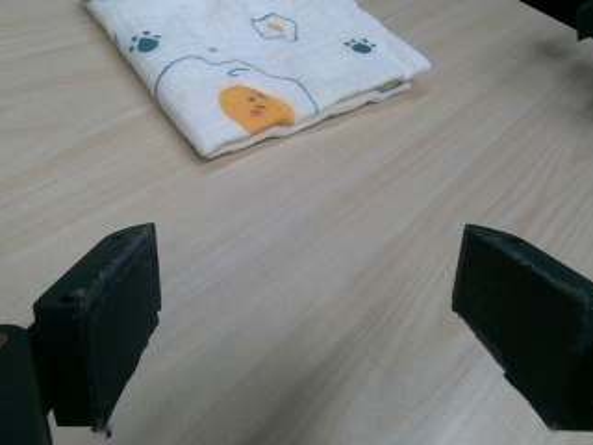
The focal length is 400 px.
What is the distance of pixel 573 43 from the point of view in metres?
0.341

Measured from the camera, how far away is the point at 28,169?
149 mm

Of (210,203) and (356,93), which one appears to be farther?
(356,93)

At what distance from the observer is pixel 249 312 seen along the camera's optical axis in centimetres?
13.7

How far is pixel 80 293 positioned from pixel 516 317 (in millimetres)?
79

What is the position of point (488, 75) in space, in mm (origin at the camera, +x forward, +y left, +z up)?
(277, -128, 99)

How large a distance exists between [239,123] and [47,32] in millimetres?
122

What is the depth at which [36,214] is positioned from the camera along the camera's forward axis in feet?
0.458

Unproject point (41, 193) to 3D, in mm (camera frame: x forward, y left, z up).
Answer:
(145, 96, 11)

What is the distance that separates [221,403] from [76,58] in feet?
0.588

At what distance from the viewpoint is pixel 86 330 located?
0.062 meters

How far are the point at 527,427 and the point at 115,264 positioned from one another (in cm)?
14.0

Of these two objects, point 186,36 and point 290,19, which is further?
point 290,19

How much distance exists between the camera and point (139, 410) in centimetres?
11.2

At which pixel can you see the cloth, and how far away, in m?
[251,63], 0.205 m

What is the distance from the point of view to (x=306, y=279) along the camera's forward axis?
15.0 cm

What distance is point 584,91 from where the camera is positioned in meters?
0.292

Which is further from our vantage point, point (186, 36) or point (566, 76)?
point (566, 76)
